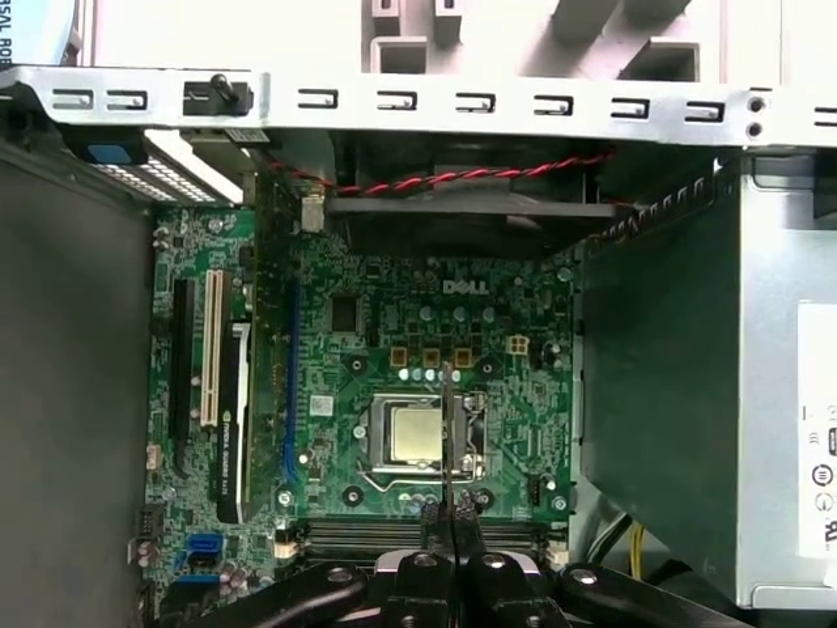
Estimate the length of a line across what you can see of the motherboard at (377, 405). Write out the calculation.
Physical size: about 24.1 cm
Opposite edges: (150, 391), (569, 418)
Apparent size = sqrt((569 - 150)^2 + (418 - 391)^2) = 420 px
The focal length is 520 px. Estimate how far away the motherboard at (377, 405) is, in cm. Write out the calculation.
Distance from the camera = focal length * physical size / apparent size = 520 * 24.1 / 420 = 29.8 cm
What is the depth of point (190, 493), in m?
0.293
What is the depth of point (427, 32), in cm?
31.2
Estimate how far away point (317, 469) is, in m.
0.294
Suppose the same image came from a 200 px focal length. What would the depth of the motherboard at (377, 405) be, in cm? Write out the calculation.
Distance from the camera = focal length * physical size / apparent size = 200 * 24.1 / 420 = 11.5 cm
